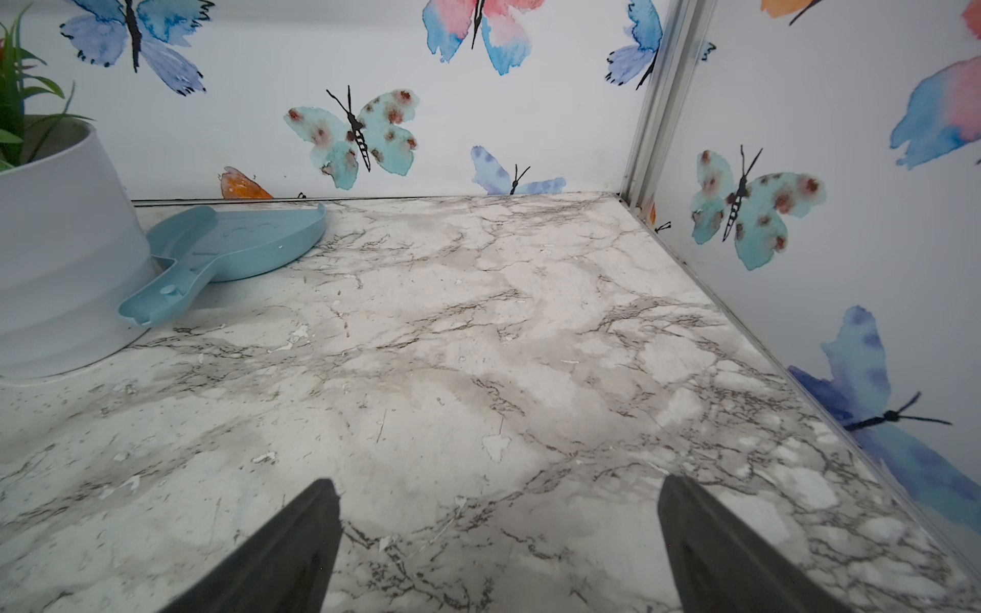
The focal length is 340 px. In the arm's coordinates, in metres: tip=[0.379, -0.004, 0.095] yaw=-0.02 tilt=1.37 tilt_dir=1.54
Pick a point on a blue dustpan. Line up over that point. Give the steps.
Blue dustpan: pixel (253, 233)
Spot straight below the gripper: (483, 599)
Offset right in the picture ≈ -0.240 m
Offset up in the picture ≈ 0.268 m
Picture right, in the arm's axes = (cos(yaw), sin(yaw)) = (cos(-0.02), sin(-0.02)) = (1.000, -0.020)
Picture up, in the arm's axes = (-sin(yaw), cos(yaw)) = (0.020, 1.000)
Move = offset right × picture right + offset up × picture up = -0.240 × (1.000, -0.020) + 0.268 × (0.020, 1.000) = (-0.235, 0.273) m
New position = tip + move = (0.379, -0.004) + (-0.235, 0.273) = (0.144, 0.269) m
Length of the move = √((-0.235)² + 0.273²) = 0.360 m
Lined up before moving (within 0.02 m)? 0.360 ≥ 0.02, so no
